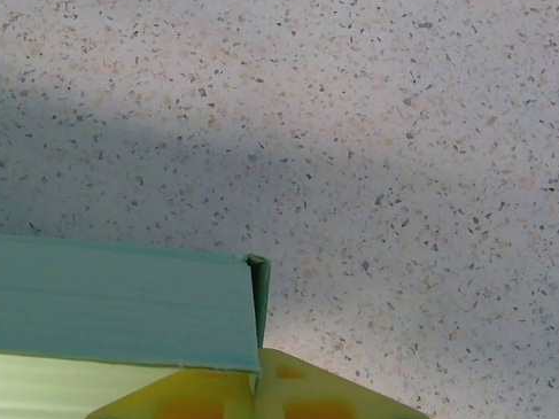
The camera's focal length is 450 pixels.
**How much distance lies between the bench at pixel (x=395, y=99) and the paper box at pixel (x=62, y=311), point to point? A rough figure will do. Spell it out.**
Nineteen centimetres

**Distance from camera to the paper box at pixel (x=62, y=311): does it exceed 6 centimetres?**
Yes

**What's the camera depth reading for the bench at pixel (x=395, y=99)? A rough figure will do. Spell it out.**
Twenty-three centimetres

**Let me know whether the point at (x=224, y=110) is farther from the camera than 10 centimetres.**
Yes

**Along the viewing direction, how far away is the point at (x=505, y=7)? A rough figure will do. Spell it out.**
Twenty-four centimetres

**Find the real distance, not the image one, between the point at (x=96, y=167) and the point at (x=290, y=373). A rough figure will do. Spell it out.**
Fifteen centimetres

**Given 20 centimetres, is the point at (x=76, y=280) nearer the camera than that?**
Yes

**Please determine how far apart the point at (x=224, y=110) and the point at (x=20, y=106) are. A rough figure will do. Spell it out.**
Ten centimetres

